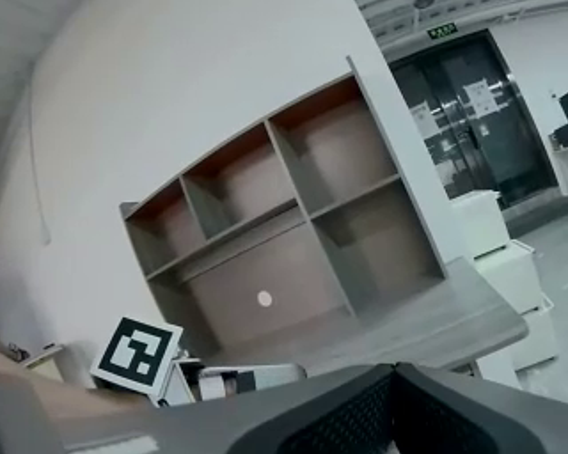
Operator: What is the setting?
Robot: An indoor office or lab room.
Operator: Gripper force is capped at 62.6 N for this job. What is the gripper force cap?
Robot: The gripper force is capped at 62.6 N.
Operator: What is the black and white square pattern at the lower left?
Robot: It is a printed fiducial marker, like an ArUco tag.
Operator: Check whether the distance from the camera to point [444, 284] is below 0.2m. True or false?
Robot: False.
Operator: Can you tell how far point [469, 4] is from the camera in m? No need to be exact.
Robot: 2.2
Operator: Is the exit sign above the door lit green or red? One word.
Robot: Green
